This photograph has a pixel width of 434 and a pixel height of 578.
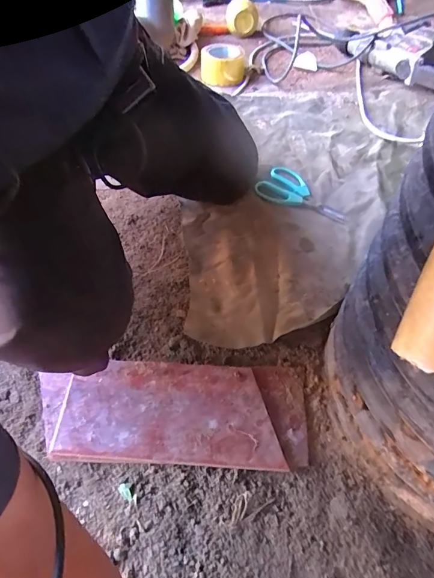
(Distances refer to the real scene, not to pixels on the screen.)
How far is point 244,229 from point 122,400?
0.350 metres

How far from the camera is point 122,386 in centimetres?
47.3

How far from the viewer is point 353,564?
0.373 meters

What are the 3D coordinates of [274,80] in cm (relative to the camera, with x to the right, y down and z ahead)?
(14.9, -54.2, 94.7)

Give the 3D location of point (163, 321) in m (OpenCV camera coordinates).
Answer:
(-0.080, 0.048, 0.546)

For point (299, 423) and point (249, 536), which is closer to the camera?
point (249, 536)

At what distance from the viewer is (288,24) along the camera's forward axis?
1.157 m

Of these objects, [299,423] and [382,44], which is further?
[382,44]

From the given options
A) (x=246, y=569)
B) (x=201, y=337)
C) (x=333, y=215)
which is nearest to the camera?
(x=246, y=569)

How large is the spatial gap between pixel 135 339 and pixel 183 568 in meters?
0.276

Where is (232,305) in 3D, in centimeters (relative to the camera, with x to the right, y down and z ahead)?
(2.3, 2.5, 55.0)

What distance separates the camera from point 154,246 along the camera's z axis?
25.22 inches

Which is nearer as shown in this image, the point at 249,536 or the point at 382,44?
the point at 249,536

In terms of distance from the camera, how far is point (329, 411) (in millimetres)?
452

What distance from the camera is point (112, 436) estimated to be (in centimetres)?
43.7

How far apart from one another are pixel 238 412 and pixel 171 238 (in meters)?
0.331

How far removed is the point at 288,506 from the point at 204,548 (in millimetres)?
101

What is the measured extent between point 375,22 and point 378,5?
2.25 inches

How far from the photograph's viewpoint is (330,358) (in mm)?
449

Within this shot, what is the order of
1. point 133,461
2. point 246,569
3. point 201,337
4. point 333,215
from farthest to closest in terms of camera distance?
1. point 333,215
2. point 201,337
3. point 133,461
4. point 246,569

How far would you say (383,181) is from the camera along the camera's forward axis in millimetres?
732

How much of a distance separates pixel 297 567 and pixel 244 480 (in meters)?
0.095

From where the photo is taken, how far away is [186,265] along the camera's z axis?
2.012ft
